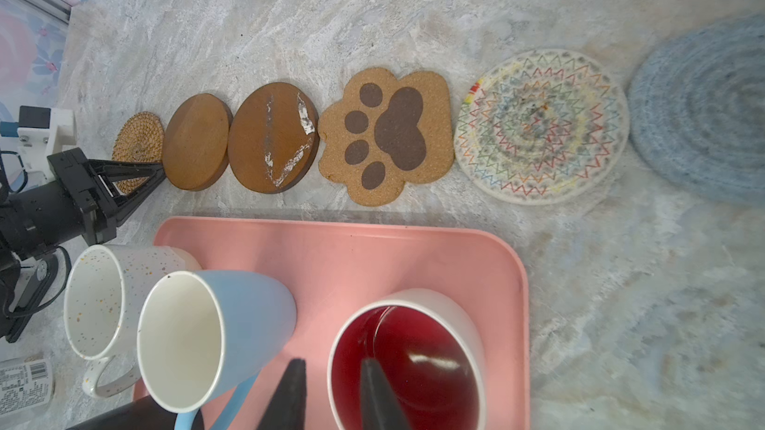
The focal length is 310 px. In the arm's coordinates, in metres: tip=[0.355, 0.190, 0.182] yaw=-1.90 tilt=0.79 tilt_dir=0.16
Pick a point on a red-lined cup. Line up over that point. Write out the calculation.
Red-lined cup: at (422, 354)
Where the gripper would land: (430, 313)
Offset right in the picture ≈ -0.005 m
Offset up in the picture ≈ -0.027 m
Picture right, in the arm's axes = (cos(yaw), sin(yaw)) = (cos(-1.90), sin(-1.90)) = (-0.323, -0.946)
Picture up, in the arm's axes = (-sin(yaw), cos(yaw)) = (0.946, -0.323)
Move = offset right * picture right + offset up * picture up = -0.005 * (-0.323, -0.946) + (-0.027) * (0.946, -0.323) = (-0.024, 0.013) m
Target = tip + move = (0.355, 0.190) + (-0.024, 0.013) = (0.331, 0.203) m
Distance to move = sqrt((-0.024)^2 + 0.013^2) = 0.027 m
Lined up before the move (within 0.02 m)? 0.027 >= 0.02, so no
